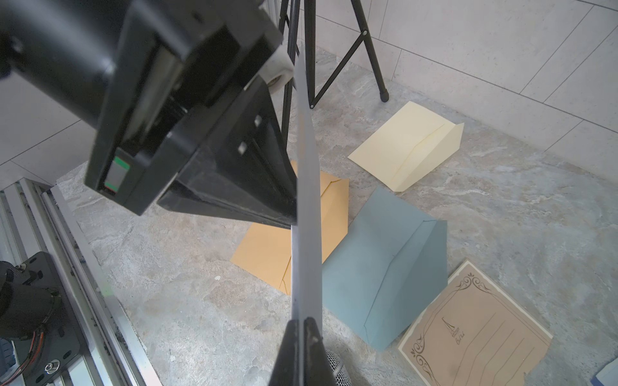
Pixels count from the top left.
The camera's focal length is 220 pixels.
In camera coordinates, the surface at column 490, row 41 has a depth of 38.2 cm.
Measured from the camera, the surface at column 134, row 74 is 6.4 cm away.
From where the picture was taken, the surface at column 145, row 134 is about 8.4 cm away.
